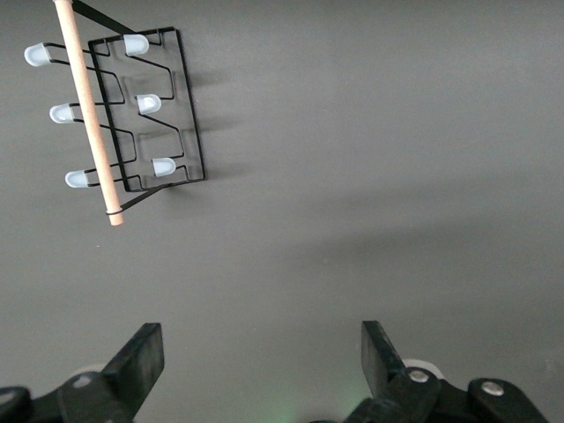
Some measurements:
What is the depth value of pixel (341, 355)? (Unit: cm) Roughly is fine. The camera is 64 centimetres from pixel (341, 355).
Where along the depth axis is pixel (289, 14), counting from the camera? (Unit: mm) I'd estimate 493 millimetres.
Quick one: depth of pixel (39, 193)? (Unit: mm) 562 millimetres, roughly.
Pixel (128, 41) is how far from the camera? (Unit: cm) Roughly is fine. Approximately 36 centimetres.
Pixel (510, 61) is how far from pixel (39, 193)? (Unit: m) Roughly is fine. Straight line: 0.78 metres.
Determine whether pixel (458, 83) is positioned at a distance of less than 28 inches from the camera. yes
